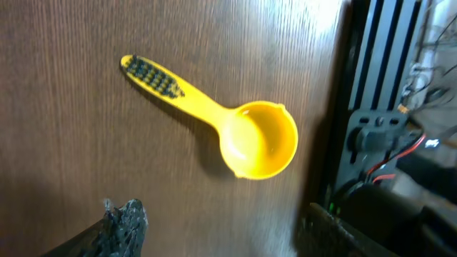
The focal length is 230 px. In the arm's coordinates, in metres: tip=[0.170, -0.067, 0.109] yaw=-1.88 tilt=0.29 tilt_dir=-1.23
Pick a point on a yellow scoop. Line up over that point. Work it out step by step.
Yellow scoop: pixel (255, 127)
Spot straight below the gripper: (196, 133)
Gap right in the picture ≈ 0.054 m
Gap up in the picture ≈ 0.004 m
Picture right, in the arm's axes = (cos(yaw), sin(yaw)) = (cos(-1.88), sin(-1.88)) = (-0.304, -0.953)
Picture up, in the arm's axes = (-sin(yaw), cos(yaw)) = (0.953, -0.304)
Move = gap right · picture right + gap up · picture up = 0.054 · (-0.304, -0.953) + 0.004 · (0.953, -0.304) = (-0.013, -0.053) m
Target = tip + move = (0.170, -0.067) + (-0.013, -0.053) = (0.157, -0.120) m
Length of the move = √((-0.013)² + (-0.053)²) = 0.055 m
Lined up before the move (within 0.02 m)? 0.055 ≥ 0.02, so no
